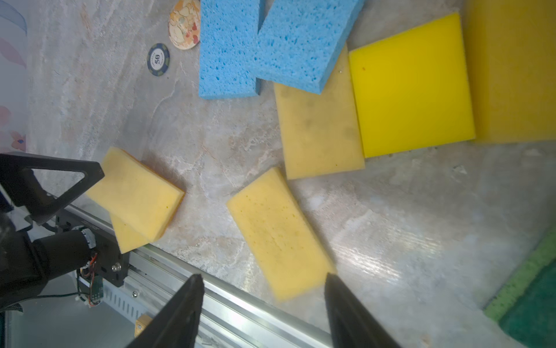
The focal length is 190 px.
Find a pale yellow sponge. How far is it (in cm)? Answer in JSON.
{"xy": [319, 127], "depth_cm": 17.8}
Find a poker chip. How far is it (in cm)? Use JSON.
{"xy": [159, 53], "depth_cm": 26.7}
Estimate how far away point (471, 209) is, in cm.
15.9
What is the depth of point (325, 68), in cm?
14.8
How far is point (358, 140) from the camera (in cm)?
16.6
